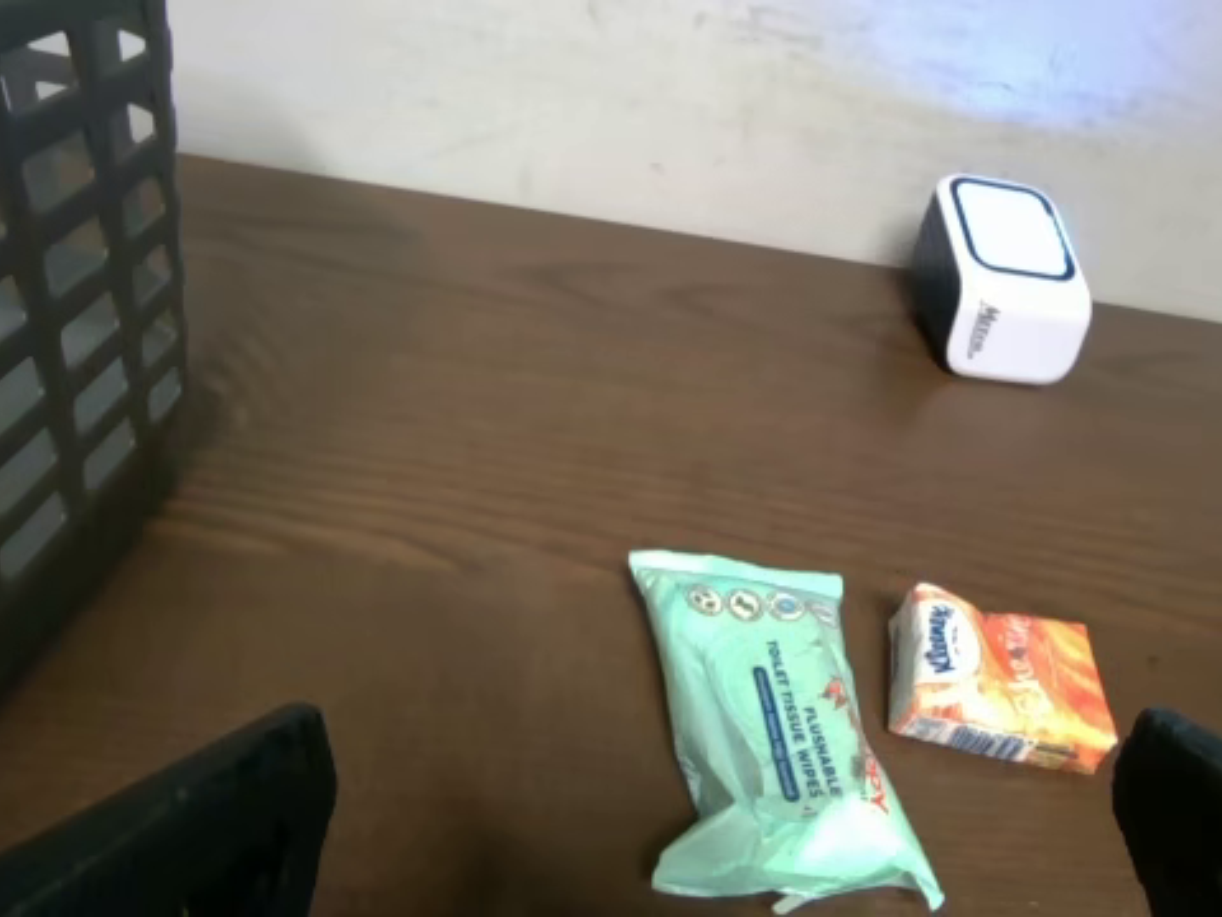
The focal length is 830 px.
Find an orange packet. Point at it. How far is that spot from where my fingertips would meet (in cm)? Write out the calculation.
Where the fingertips would meet: pixel (710, 753), depth: about 9.5 cm
Orange packet: pixel (999, 689), depth: about 28.7 cm
Ahead = object depth - fingertip depth = 28.7 - 9.5 = 19.2 cm
Right of the fingertips: about 9.8 cm
Down from the fingertips: about 4.6 cm
Total distance = sqrt(ahead^2 + right^2 + down^2) = sqrt(19.2^2 + 9.8^2 + 4.6^2) = 22.0 cm
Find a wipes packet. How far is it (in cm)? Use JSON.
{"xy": [800, 831], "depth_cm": 23.2}
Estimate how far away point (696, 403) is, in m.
0.437
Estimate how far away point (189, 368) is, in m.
0.378
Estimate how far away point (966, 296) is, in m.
0.488
